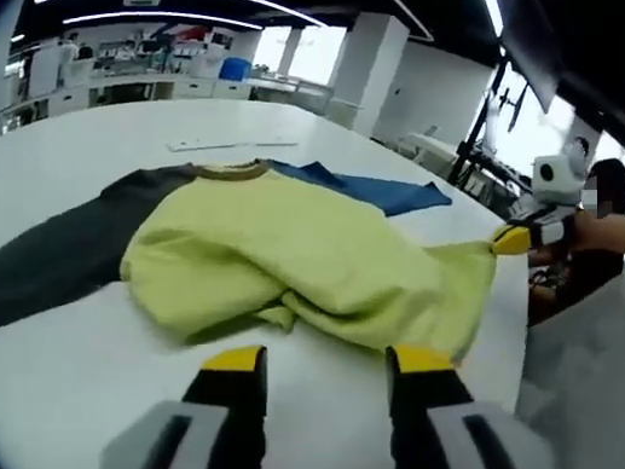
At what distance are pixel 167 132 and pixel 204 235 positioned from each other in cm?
39.3

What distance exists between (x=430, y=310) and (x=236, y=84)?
2592 mm

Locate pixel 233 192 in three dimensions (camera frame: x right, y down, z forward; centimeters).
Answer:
(-9.6, -5.1, 29.9)

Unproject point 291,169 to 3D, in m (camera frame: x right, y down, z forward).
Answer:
(-0.034, -0.107, 0.413)

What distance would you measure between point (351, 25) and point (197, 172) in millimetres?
6118

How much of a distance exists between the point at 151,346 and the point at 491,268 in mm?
300

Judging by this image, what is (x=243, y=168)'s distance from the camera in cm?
36.3

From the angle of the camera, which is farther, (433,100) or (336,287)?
(433,100)

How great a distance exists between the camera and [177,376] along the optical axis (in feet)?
0.398

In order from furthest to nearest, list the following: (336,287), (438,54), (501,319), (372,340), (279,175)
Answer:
1. (438,54)
2. (279,175)
3. (501,319)
4. (336,287)
5. (372,340)

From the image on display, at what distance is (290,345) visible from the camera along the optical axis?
0.543 ft

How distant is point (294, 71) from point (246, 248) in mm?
6715

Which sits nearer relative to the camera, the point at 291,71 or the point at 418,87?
the point at 418,87

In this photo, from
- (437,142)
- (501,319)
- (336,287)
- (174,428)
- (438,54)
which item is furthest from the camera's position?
(438,54)

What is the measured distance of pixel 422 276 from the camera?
19.6 centimetres

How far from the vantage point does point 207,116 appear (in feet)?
2.017

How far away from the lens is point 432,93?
413.1 cm

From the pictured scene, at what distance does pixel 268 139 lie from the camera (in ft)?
1.795

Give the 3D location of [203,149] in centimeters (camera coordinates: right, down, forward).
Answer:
(-19.7, -15.4, 41.3)

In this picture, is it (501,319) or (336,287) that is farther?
(501,319)

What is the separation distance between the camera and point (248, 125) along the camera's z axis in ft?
2.021

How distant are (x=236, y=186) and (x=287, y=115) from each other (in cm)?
67.9

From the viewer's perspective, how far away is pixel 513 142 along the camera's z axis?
10.288 feet
